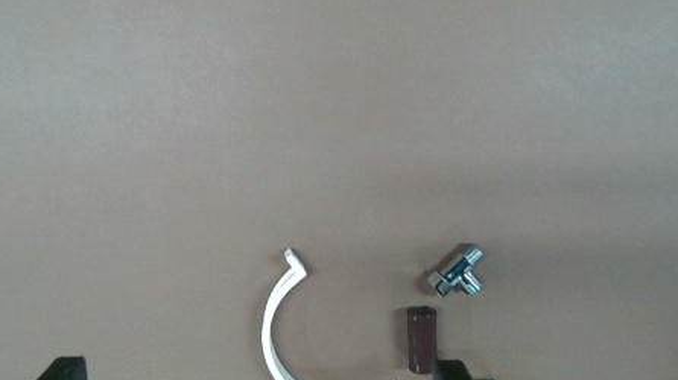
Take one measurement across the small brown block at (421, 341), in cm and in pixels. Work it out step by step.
Real span: about 6.7 cm
Endpoints: (421, 306), (421, 374)
Apparent span = 374 - 306 = 68 px
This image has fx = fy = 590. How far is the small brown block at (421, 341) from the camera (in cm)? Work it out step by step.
Distance = focal length * real span / apparent span = 590 * 6.7 / 68 = 58.1 cm
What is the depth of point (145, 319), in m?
0.60
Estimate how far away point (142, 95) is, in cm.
57.9
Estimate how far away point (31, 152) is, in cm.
58.4
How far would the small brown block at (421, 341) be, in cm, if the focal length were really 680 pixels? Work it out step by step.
Distance = focal length * real span / apparent span = 680 * 6.7 / 68 = 67.0 cm
